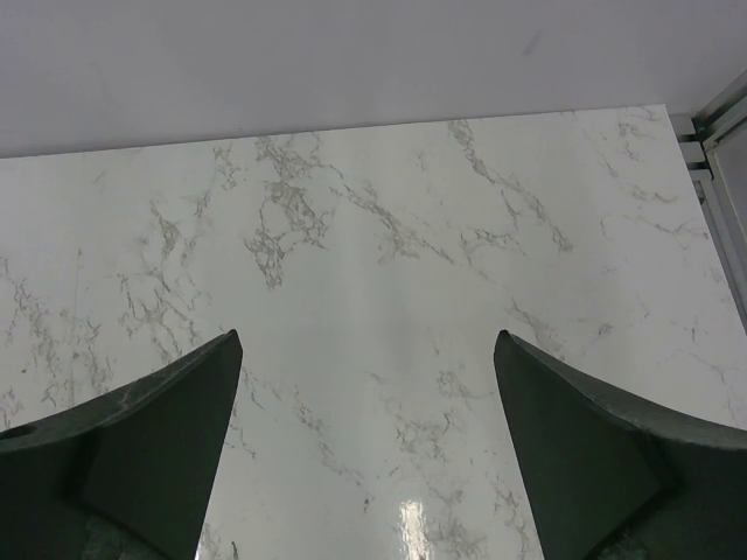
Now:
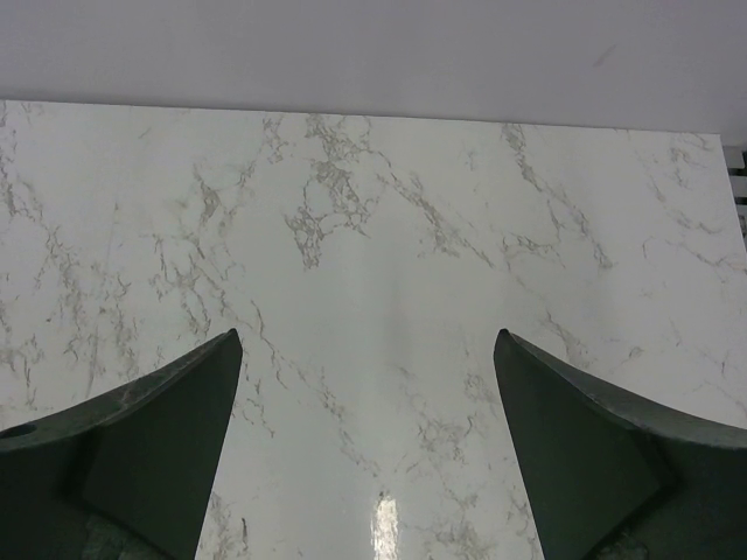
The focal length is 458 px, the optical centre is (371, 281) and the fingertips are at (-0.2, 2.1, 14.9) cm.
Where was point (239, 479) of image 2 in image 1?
[225, 503]
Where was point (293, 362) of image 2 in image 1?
[266, 382]
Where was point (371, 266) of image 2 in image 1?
[333, 278]
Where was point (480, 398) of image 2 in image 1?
[454, 394]
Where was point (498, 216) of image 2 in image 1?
[454, 212]
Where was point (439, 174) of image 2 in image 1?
[391, 179]
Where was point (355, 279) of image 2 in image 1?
[319, 293]
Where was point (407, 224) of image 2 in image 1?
[365, 232]
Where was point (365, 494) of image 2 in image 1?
[351, 503]
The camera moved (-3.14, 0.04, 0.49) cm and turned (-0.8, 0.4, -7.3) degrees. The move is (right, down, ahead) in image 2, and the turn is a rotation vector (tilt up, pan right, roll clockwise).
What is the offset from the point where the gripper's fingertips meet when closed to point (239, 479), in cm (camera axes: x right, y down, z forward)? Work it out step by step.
Match in image 1: (225, 503)
Lens distortion: small
With the camera's turn undone = (225, 503) rotated by (0.8, -0.4, 7.3) degrees = (196, 475)
Shift in x = 196 - 239 = -43 px
Pixels from centre = 196 - 371 = -175 px
Depth = (focal length * move right - pixels from centre * move ahead) / shift = (458 * (-3.14) - (-175) * 0.49) / (-43) = (-1438.12 - (-85.75)) / (-43) = -1352.37 / (-43) = 31.5 cm
Right of the camera = (x - centre x) * depth / focal length = (239 - 371) * 31.5 / 458 = -9.1 cm
Down from the camera = (y - centre y) * depth / focal length = (479 - 281) * 31.5 / 458 = 13.6 cm
From the fingertips = (right, down, depth) - fingertips = (-9.1, 13.6, 31.5) - (-0.2, 2.1, 14.9) = (-8.9, 11.5, 16.6) cm
Between the fingers? no
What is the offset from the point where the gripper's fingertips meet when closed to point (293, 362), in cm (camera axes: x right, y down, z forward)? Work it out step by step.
Match in image 1: (266, 382)
Lens distortion: small
With the camera's turn undone = (266, 382) rotated by (0.8, -0.4, 7.3) degrees = (251, 361)
Shift in x = 251 - 293 = -42 px
Pixels from centre = 251 - 371 = -120 px
Depth = (focal length * move right - pixels from centre * move ahead) / shift = (458 * (-3.14) - (-120) * 0.49) / (-42) = (-1438.12 - (-58.8)) / (-42) = -1379.32 / (-42) = 32.8 cm
Right of the camera = (x - centre x) * depth / focal length = (293 - 371) * 32.8 / 458 = -5.6 cm
Down from the camera = (y - centre y) * depth / focal length = (362 - 281) * 32.8 / 458 = 5.8 cm
From the fingertips = (right, down, depth) - fingertips = (-5.6, 5.8, 32.8) - (-0.2, 2.1, 14.9) = (-5.4, 3.7, 17.9) cm
Between the fingers? no
